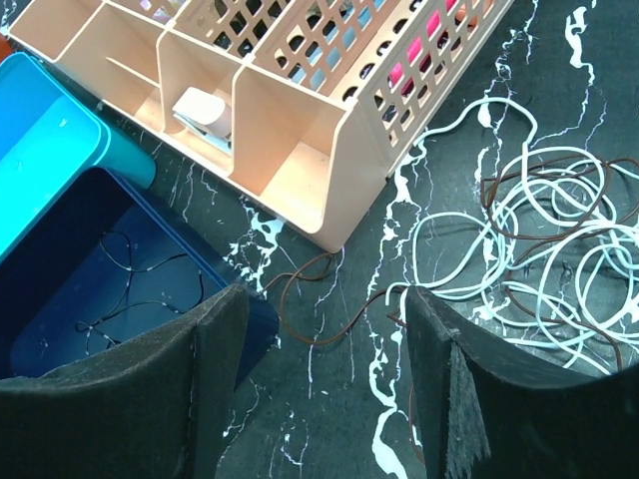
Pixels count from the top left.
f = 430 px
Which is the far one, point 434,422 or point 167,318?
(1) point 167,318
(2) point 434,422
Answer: 1
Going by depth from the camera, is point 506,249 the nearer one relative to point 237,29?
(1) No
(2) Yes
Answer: 2
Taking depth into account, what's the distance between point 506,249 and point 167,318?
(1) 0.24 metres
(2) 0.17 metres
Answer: 1
